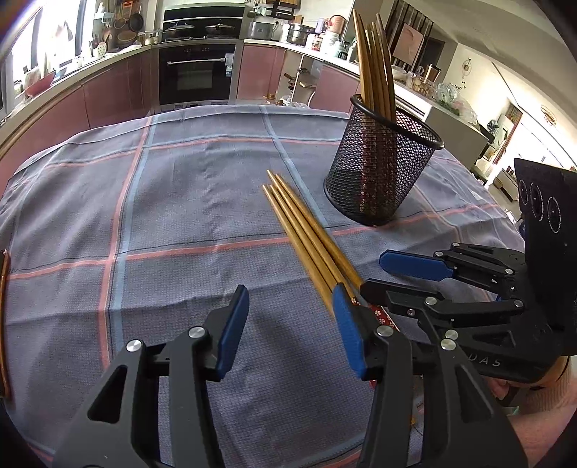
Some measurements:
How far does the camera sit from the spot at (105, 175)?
16.8 cm
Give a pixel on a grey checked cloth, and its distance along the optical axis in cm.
(180, 215), 15.9 cm
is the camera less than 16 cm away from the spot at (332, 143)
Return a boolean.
False
